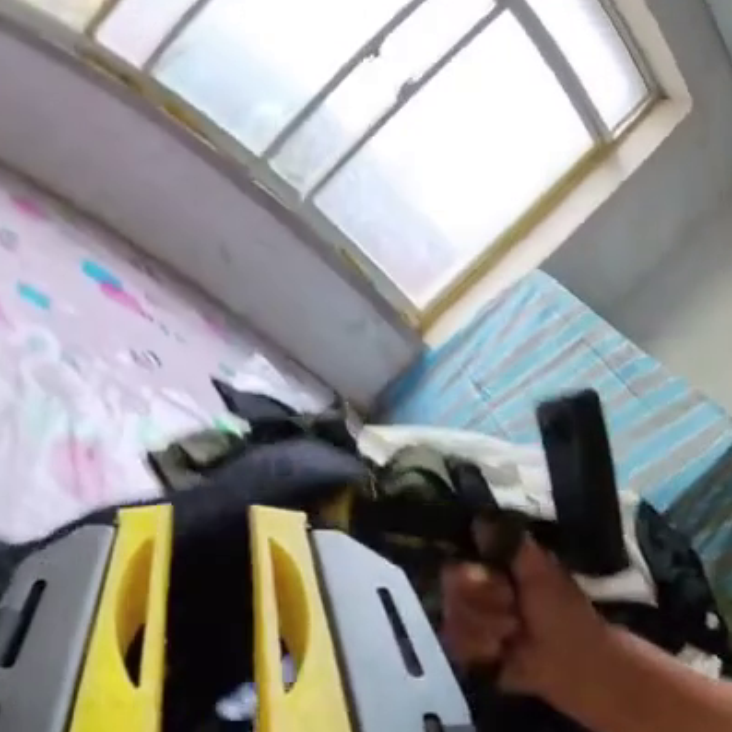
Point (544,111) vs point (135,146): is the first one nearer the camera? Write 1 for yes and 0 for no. 0
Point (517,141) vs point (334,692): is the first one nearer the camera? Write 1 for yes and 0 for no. 0
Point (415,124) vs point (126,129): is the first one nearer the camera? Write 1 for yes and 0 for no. 0
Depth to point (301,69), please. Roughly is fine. Point (301,69) appears at a camera distance of 2.2 m.
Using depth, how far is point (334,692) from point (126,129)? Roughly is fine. Between point (334,692) and point (126,129), the distance is 2.2 m.
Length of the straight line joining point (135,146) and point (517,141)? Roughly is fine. Taking depth into account, point (135,146) and point (517,141) are 1.9 m apart.
